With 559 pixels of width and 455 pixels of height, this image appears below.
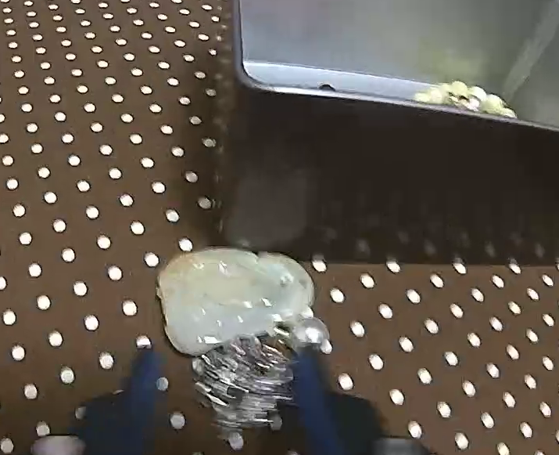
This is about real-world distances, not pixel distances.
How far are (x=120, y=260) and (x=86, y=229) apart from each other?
0.016 meters

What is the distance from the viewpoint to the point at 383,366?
0.456ft

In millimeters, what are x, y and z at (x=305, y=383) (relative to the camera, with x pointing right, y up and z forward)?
(6, -35, 105)

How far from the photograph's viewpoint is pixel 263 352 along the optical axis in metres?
0.129

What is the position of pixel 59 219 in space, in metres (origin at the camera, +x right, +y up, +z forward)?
(-0.071, 0.003, 0.146)

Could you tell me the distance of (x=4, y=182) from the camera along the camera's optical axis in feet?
0.489

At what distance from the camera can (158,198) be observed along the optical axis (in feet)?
0.515

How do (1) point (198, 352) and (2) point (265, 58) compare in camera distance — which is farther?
(2) point (265, 58)

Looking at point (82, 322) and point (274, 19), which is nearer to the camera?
point (82, 322)

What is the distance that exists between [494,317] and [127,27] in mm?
198

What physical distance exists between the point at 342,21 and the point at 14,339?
0.544 feet

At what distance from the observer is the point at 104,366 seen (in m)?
0.124

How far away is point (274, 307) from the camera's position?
5.29 inches

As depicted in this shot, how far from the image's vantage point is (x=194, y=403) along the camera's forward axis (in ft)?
0.406

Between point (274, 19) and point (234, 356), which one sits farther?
point (274, 19)

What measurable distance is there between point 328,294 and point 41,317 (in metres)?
0.088

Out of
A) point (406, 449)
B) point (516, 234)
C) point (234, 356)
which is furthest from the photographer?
point (516, 234)

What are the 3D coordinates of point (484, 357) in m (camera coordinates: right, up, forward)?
(0.069, -0.042, 0.147)

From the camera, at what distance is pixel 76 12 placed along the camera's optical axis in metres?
0.208

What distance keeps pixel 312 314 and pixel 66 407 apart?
7.4 cm

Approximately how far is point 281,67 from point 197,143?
56 mm

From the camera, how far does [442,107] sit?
3.95 inches

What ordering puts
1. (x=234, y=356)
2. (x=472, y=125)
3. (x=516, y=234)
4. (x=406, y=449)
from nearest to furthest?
1. (x=406, y=449)
2. (x=472, y=125)
3. (x=234, y=356)
4. (x=516, y=234)
